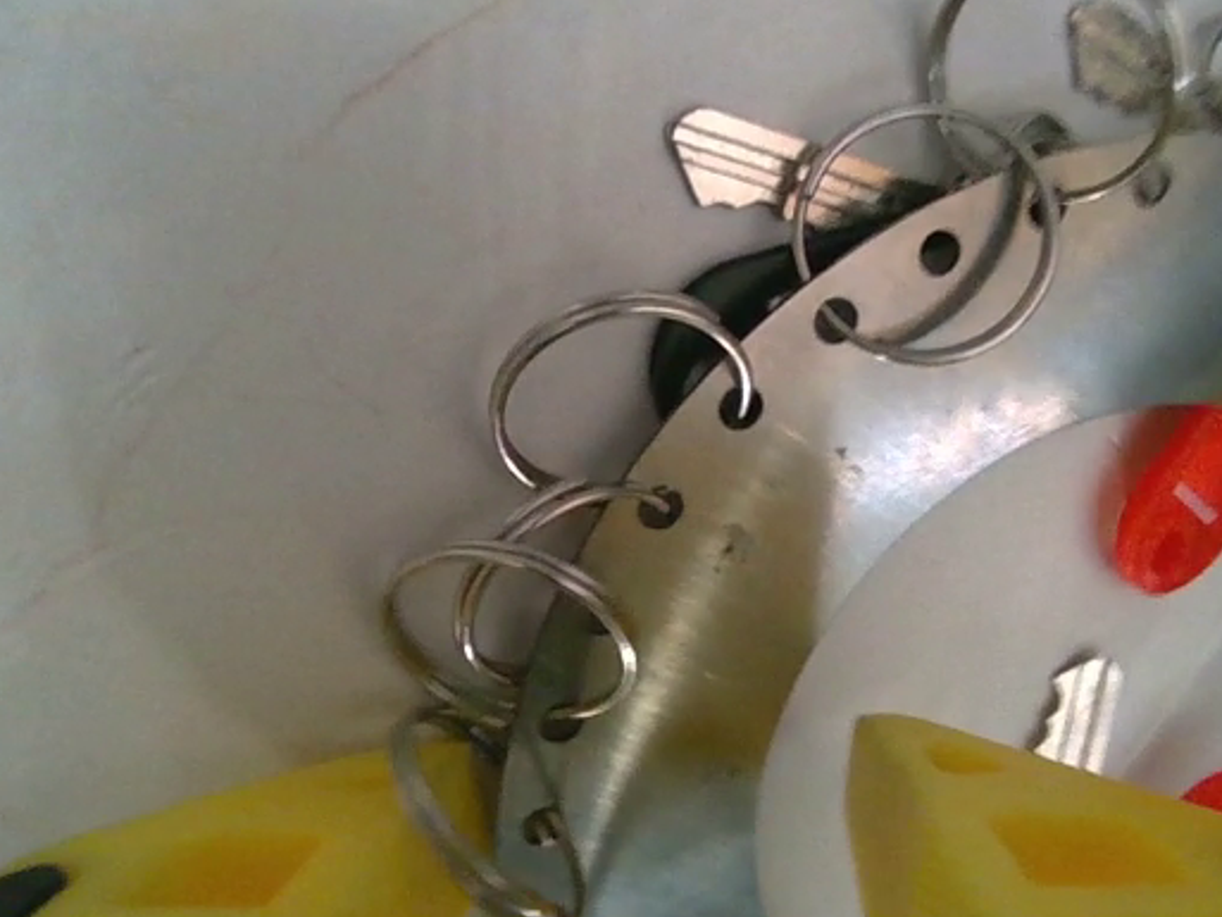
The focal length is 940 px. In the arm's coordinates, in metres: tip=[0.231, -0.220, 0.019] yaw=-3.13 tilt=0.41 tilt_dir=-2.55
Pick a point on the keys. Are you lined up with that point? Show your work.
Keys: pixel (1204, 522)
Where the gripper would land: (657, 761)
Gap right in the picture ≈ 0.066 m
Gap up in the picture ≈ 0.017 m
Picture right, in the arm's axes = (cos(yaw), sin(yaw)) = (cos(-3.13), sin(-3.13)) = (-1.000, -0.012)
Picture up, in the arm's axes = (-sin(yaw), cos(yaw)) = (0.012, -1.000)
Move = gap right × picture right + gap up × picture up = 0.066 × (-1.000, -0.012) + 0.017 × (0.012, -1.000) = (-0.066, -0.018) m
Goal = tip + move = (0.231, -0.220) + (-0.066, -0.018) = (0.165, -0.238) m
Distance to move = √((-0.066)² + (-0.018)²) = 0.068 m
Lined up (within 0.02 m)? 0.068 ≥ 0.02, so no
